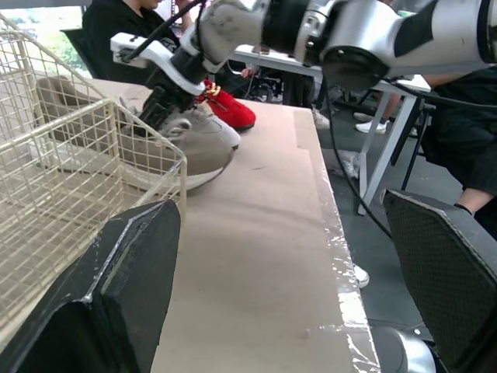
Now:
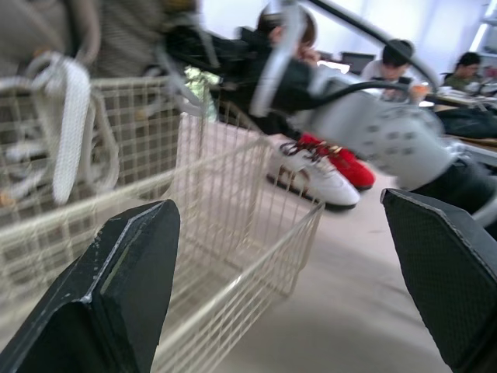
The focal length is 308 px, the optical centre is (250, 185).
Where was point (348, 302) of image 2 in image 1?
[234, 241]
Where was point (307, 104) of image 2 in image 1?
moved
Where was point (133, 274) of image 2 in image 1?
on the gripper
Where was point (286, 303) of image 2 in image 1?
hidden
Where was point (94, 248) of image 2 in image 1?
on the gripper
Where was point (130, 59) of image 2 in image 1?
out of view
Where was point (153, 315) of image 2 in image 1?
on the gripper
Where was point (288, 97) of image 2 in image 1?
moved
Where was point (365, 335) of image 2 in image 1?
[250, 265]
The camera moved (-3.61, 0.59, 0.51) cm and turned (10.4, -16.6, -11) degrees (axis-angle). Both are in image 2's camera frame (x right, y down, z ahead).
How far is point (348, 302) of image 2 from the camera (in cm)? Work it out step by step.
In image 1: (234, 241)
Lens distortion: small
Without the rotation = (234, 241) rotated by (-10.4, 16.6, 11) degrees = (309, 308)
Disparity in x = 309 − 348 = -39 px
Pixels from centre = 309 − 250 = 59 px
Depth = (focal length × move right − pixels from centre × move ahead) ÷ disparity = (308 × (-3.61) − 59 × 0.51) ÷ (-39) = (-1111.88 − 30.09) ÷ (-39) = -1141.97 ÷ (-39) = 29.3 cm
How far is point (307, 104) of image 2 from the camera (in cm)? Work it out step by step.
In image 1: it moved, so can't triangulate
Depth ≈ 23.1 cm
